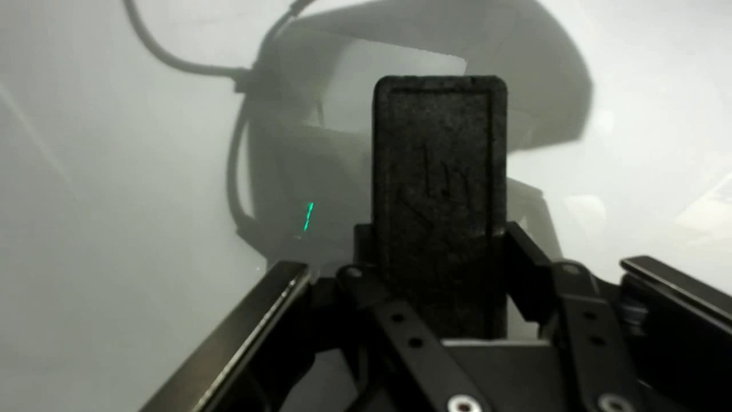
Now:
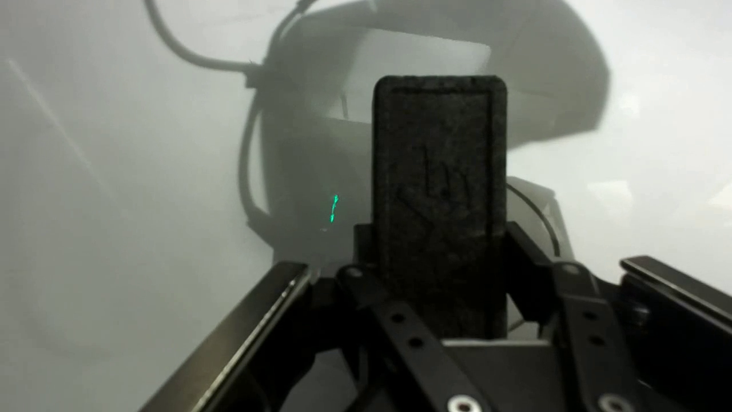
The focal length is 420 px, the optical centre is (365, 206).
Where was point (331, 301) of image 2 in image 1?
on the gripper
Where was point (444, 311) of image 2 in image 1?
moved
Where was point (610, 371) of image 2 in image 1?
on the gripper
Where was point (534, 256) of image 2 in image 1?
on the gripper
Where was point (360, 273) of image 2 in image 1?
on the gripper
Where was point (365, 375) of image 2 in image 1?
on the gripper
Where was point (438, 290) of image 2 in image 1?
moved
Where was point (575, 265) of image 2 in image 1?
on the gripper
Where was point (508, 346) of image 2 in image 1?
on the gripper
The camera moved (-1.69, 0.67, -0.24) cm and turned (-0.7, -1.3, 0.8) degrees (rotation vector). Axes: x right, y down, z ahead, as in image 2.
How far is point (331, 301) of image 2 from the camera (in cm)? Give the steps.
Same point in image 1: it moves with the camera, so can't triangulate
Estimated depth ≈ 11.8 cm
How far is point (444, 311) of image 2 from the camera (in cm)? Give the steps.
Same point in image 1: it moved, so can't triangulate
Estimated depth ≈ 15.6 cm
